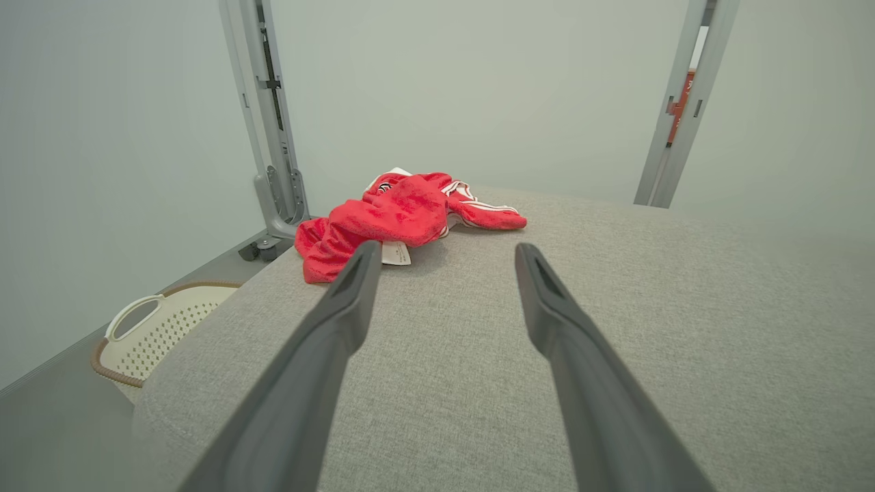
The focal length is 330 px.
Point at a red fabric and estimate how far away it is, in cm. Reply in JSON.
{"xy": [408, 209], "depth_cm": 35.6}
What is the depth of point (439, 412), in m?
0.225
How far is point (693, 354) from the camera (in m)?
0.250
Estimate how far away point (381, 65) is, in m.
0.835
